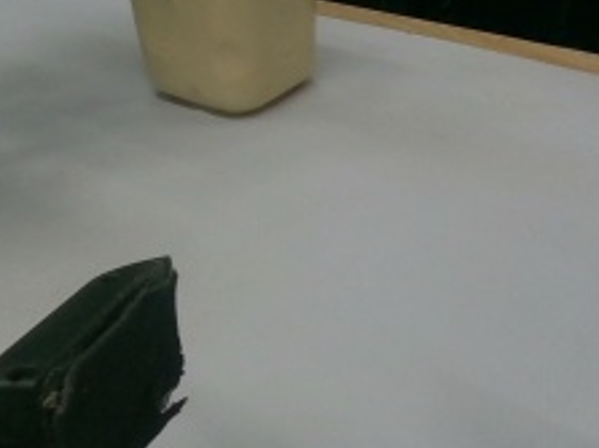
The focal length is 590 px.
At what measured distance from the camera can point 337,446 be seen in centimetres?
16.4

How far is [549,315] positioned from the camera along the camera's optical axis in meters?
0.200

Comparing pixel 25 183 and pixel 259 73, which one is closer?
pixel 25 183

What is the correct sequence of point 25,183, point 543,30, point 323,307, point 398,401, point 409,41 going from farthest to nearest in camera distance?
point 543,30 > point 409,41 > point 25,183 > point 323,307 > point 398,401

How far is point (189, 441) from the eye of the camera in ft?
0.556

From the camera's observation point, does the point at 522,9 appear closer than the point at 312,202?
No

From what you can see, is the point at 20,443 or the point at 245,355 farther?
the point at 245,355

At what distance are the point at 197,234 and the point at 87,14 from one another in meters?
0.338

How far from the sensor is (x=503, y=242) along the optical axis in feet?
0.773

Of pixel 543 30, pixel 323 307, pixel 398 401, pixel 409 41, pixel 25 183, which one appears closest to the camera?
pixel 398 401

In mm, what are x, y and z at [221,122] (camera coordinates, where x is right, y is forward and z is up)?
(-43, 338, 57)

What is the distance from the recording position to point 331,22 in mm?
478

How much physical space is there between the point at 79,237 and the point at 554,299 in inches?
7.59

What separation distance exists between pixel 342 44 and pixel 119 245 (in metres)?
0.256

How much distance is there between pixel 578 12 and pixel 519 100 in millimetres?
1394

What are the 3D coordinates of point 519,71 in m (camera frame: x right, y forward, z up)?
(0.148, 0.385, 0.103)

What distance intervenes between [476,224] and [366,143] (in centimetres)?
8.6

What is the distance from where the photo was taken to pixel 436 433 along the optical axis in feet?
0.541

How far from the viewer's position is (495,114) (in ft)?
1.092

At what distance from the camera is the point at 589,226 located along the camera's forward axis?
0.241m

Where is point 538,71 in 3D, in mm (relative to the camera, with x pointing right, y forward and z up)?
(161, 384, 103)

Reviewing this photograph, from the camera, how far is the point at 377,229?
0.812ft
